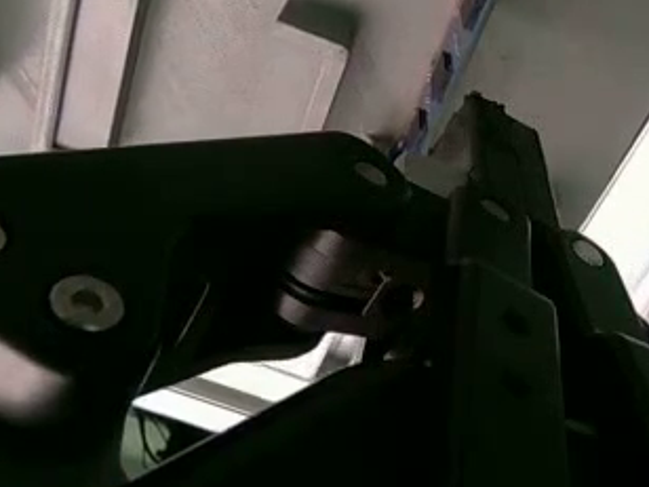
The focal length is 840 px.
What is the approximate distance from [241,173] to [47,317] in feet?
0.113

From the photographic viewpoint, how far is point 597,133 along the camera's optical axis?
201mm

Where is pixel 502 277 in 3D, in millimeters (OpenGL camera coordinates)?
(21, -4, -98)

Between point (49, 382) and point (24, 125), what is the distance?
166 millimetres

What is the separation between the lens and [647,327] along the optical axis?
4.59 inches

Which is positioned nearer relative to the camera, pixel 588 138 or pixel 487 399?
pixel 487 399

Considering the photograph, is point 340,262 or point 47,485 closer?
point 47,485

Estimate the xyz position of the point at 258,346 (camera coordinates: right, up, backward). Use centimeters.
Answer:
(-0.8, -1.3, -10.9)

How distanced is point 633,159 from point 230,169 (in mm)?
139

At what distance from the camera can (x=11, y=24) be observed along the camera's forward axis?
0.206 m

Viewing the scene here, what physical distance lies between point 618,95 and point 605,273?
3.58 inches

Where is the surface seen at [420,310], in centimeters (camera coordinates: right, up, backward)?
(1.2, -0.8, -10.3)

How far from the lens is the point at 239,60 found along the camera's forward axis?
0.203m

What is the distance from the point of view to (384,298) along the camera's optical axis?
11.1cm

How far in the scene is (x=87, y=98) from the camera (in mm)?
204

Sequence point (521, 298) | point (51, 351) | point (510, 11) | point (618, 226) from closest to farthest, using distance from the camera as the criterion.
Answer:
1. point (51, 351)
2. point (521, 298)
3. point (510, 11)
4. point (618, 226)

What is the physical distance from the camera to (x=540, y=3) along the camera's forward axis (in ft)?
0.604

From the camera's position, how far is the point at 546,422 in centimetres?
7.9

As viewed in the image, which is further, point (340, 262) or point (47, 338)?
point (340, 262)

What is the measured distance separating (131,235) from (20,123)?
15.0cm

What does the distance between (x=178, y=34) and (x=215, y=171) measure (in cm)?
11.0

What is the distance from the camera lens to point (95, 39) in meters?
0.194

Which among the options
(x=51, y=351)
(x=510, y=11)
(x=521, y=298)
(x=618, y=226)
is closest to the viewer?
(x=51, y=351)
